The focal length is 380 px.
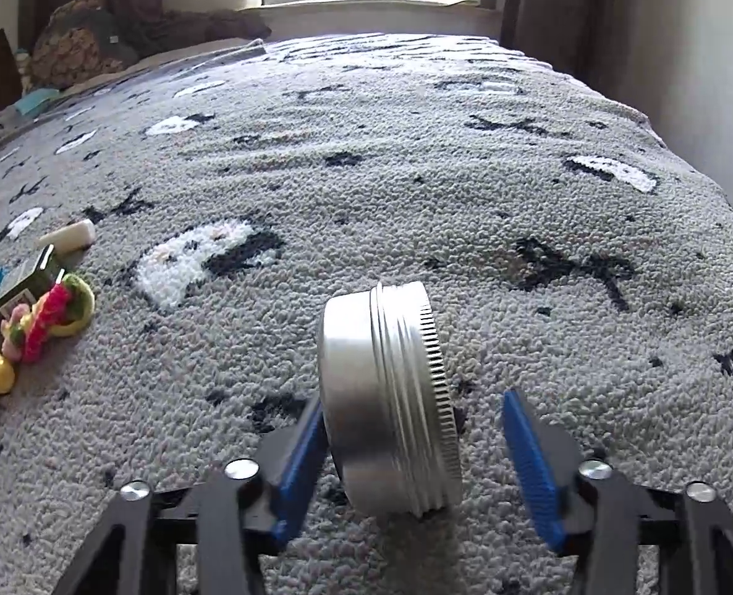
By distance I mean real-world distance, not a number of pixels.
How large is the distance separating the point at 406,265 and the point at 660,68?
1.467 meters

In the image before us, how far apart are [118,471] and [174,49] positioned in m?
1.603

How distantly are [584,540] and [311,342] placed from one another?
5.16 inches

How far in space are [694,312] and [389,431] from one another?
20.6cm

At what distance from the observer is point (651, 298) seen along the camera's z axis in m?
0.174

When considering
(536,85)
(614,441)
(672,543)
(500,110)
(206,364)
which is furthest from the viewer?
(536,85)

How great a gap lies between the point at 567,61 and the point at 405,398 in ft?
5.206

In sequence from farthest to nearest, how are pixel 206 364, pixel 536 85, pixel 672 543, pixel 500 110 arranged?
pixel 536 85, pixel 500 110, pixel 206 364, pixel 672 543

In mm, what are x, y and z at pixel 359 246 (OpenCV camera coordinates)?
(-4, -28, 209)

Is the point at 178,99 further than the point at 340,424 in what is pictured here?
Yes

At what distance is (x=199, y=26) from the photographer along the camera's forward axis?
109.7 cm

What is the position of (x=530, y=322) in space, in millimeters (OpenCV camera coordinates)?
(76, 12, 167)

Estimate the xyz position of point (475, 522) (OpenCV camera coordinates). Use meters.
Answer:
(0.034, 0.074, 0.106)

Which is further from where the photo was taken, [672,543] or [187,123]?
[187,123]

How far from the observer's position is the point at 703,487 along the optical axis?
0.167 feet

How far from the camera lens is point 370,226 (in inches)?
8.81

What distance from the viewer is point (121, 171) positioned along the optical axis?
0.321m

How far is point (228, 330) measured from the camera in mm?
171

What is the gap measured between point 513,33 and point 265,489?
1579mm

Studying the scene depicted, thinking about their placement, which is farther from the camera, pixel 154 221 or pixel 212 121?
pixel 212 121

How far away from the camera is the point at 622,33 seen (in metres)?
0.996

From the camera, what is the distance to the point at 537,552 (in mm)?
95

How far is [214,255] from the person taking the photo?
0.212m
